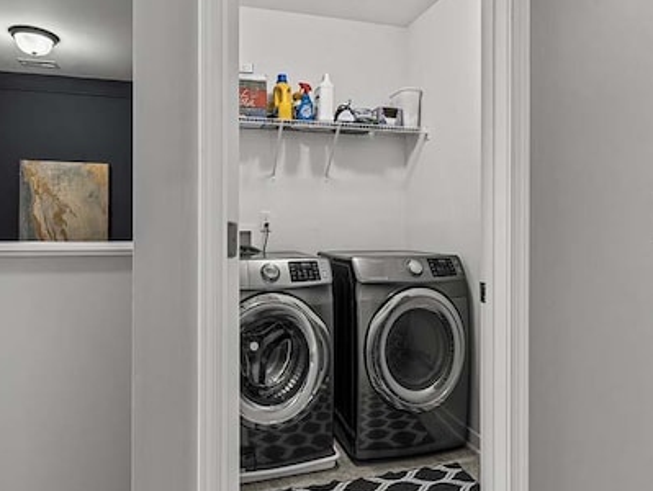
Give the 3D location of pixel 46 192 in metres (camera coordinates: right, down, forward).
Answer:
(-1.05, -0.20, 1.94)

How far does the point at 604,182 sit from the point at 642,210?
0.52ft

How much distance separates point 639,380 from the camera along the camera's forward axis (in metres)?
1.61

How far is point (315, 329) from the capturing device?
2.42 metres

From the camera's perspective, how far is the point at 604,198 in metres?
1.56

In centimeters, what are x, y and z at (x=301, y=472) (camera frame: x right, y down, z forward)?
(-12, 106, 246)

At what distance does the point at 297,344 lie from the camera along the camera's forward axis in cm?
246

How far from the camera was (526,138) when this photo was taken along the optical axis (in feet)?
4.71

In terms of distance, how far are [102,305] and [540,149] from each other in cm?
134

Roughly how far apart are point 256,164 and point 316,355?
1.31 metres

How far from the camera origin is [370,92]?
342 centimetres

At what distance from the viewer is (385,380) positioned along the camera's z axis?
2548mm

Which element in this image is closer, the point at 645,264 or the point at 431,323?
the point at 645,264

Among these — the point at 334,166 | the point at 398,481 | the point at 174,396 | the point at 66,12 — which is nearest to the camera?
the point at 174,396

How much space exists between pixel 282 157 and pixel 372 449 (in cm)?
174

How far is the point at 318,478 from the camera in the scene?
244cm

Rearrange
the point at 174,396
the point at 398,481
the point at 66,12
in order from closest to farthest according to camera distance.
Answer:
the point at 174,396
the point at 66,12
the point at 398,481

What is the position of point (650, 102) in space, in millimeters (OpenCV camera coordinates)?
(966, -428, 1602)

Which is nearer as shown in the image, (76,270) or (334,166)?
(76,270)

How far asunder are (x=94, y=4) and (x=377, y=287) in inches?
66.5

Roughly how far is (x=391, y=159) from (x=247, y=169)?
0.95m

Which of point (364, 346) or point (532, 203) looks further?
point (364, 346)

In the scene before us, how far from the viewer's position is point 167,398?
1230mm
